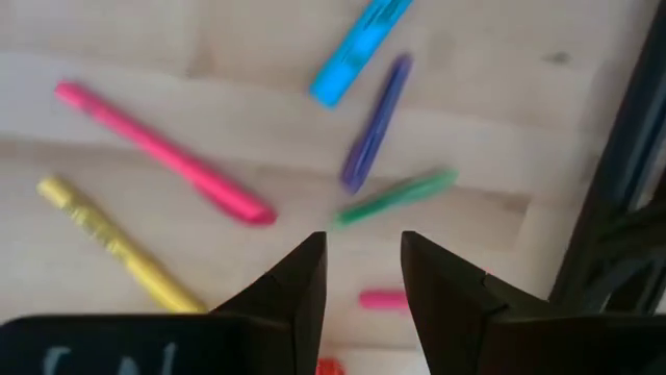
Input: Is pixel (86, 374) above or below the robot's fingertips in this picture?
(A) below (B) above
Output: A
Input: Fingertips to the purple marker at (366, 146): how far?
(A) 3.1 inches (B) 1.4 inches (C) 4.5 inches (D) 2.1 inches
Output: C
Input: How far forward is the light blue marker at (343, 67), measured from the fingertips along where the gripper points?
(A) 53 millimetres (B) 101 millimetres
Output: B
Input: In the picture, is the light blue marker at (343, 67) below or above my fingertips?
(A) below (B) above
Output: B
